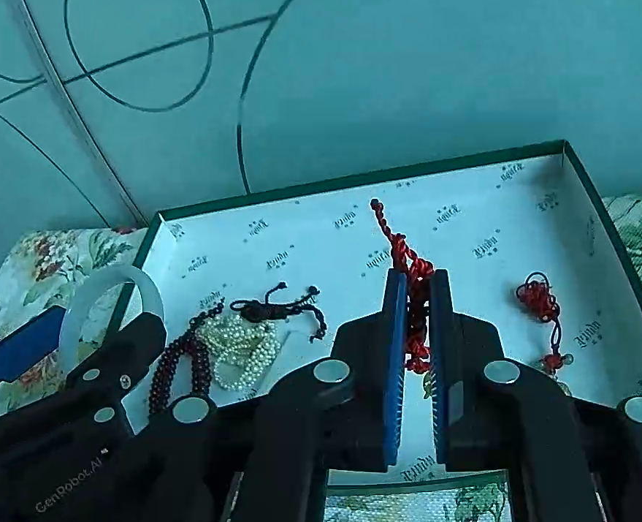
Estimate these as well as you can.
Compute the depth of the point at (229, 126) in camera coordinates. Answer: 35.2 centimetres
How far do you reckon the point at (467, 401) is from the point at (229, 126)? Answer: 32.1 centimetres
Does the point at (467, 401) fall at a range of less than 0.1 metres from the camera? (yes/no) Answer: Yes
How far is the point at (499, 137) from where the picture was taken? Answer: 30.0 centimetres
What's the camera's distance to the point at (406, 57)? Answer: 27.0 centimetres
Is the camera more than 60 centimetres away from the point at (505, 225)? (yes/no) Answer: No
